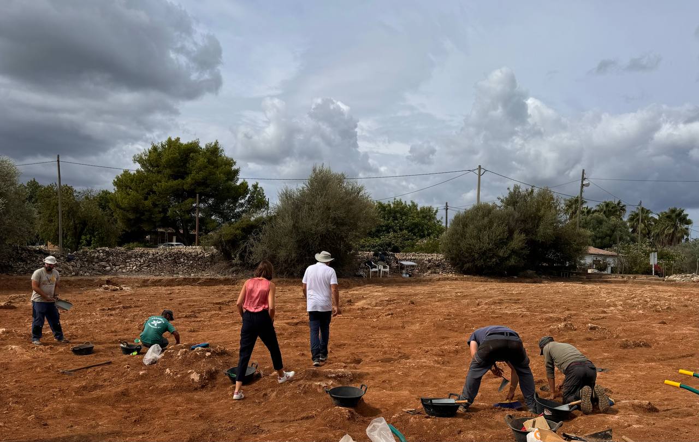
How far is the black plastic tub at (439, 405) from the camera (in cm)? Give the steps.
Edges: (423, 408), (459, 404)
Actual span across the view ≈ 37.3 cm
Span in the image = √((459 - 423)² + (408 - 404)²) = 36 px
Focal length ≈ 480 px
Depth = focal length × actual span / span in the image = 480 × 37.3 / 36 = 497.3 cm
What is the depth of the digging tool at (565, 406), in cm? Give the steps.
Edges: (551, 408), (580, 400)
Actual span across the view ≈ 31.0 cm
Span in the image = √((580 - 551)² + (408 - 400)²) = 30 px
Depth = focal length × actual span / span in the image = 480 × 31.0 / 30 = 496.0 cm
